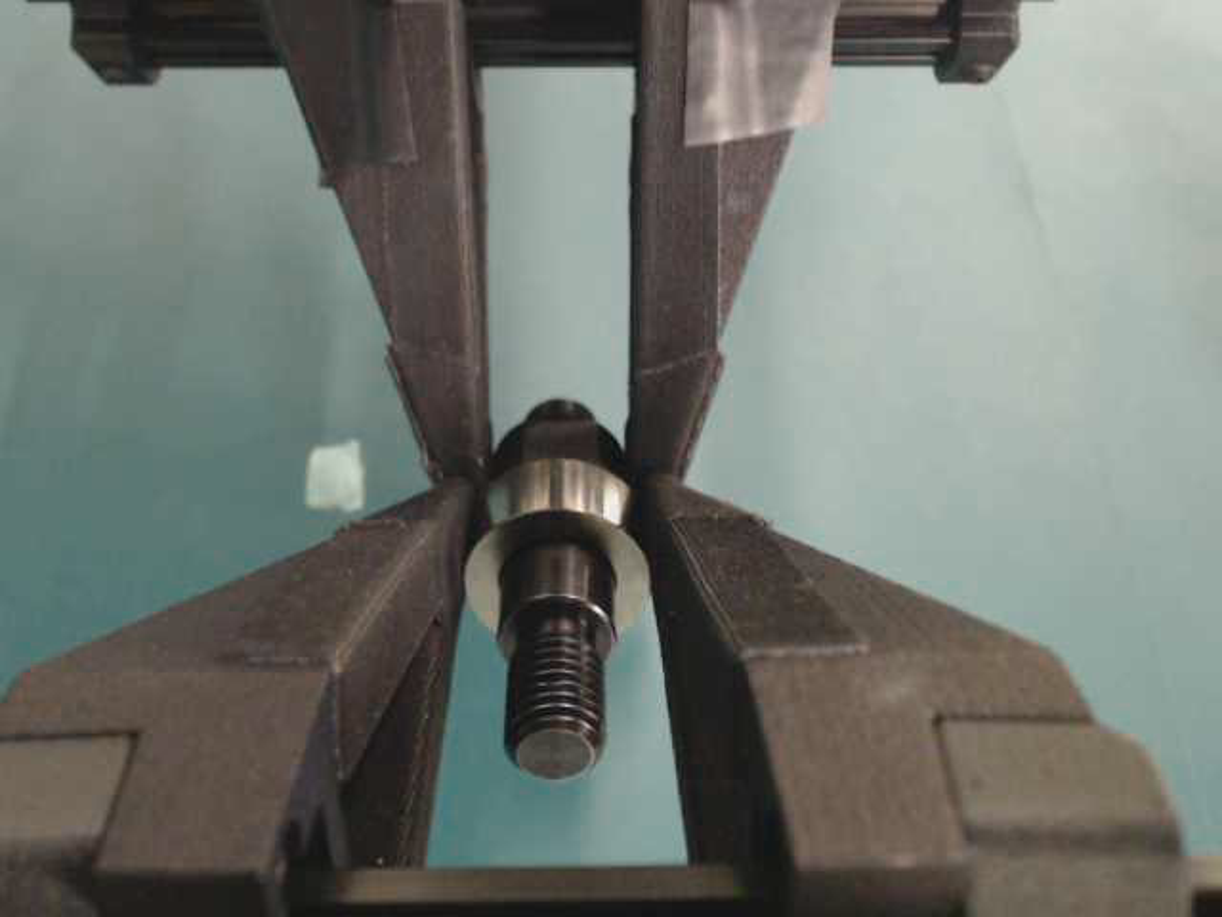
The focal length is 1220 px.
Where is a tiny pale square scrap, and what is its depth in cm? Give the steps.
Pixel: (335, 476)
Opposite edges: (306, 476), (365, 476)
Size in pixels = 365 - 306 = 59 px
Physical size ~ 1.3 cm
Distance from the camera = focal length * physical size / size in pixels = 1220 * 1.3 / 59 = 26.9 cm
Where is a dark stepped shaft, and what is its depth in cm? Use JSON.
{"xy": [558, 671], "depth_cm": 14.7}
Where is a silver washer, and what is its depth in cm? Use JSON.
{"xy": [485, 577], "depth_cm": 16.4}
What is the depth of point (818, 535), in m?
0.276
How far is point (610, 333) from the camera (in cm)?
29.9
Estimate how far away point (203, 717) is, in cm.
7.9
